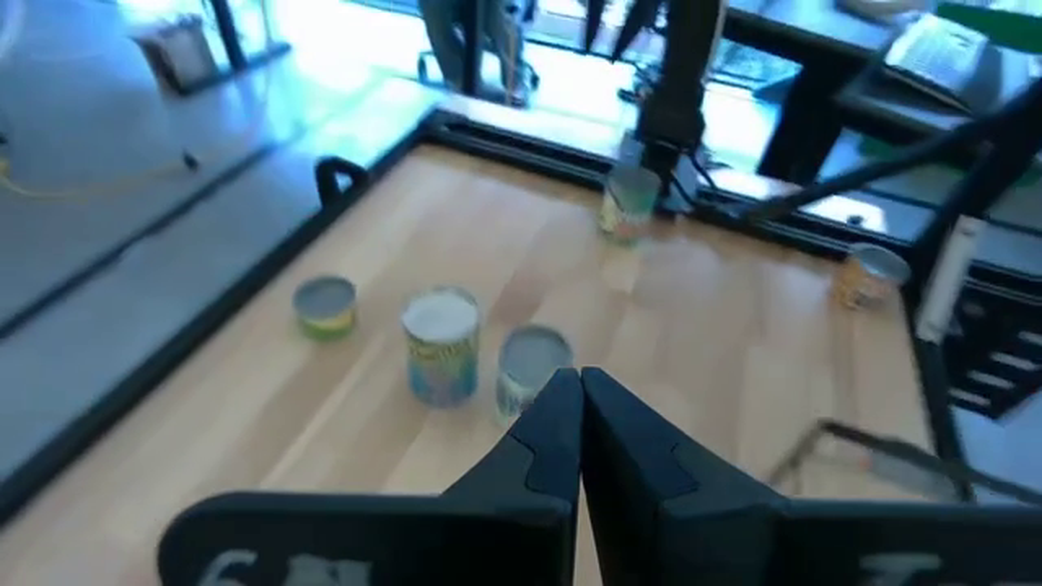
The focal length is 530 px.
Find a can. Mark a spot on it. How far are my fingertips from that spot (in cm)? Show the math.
Where the fingertips would meet: at (574, 390), depth ~ 11.0 cm
Can: at (440, 314), depth ~ 46.3 cm
Ahead = object depth - fingertip depth = 46.3 - 11.0 = 35.3 cm
Right of the fingertips ~ -8.5 cm
Down from the fingertips ~ -0.5 cm
Distance = sqrt(ahead**2 + right**2 + down**2) = sqrt(35.3**2 + (-8.5)**2 + (-0.5)**2) = 36.3 cm
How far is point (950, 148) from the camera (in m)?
0.59
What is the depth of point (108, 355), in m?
1.52
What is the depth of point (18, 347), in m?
1.51
